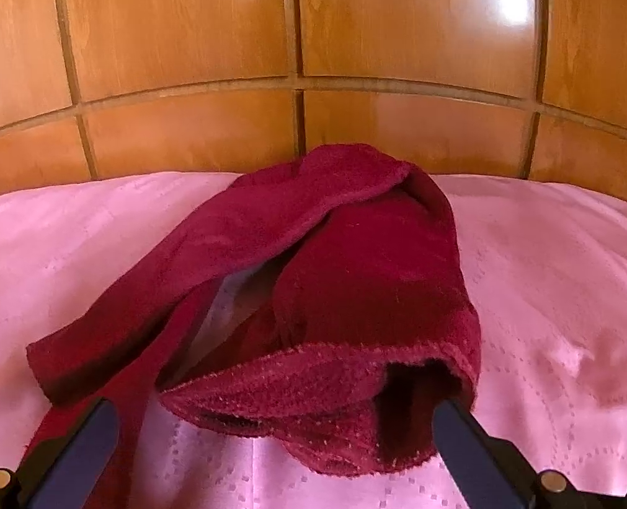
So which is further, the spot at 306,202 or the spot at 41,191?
The spot at 41,191
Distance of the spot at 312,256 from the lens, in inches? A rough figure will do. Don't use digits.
Ten inches
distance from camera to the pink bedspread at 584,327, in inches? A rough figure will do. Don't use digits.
Eleven inches
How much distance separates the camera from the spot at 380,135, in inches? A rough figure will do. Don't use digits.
Twenty-three inches
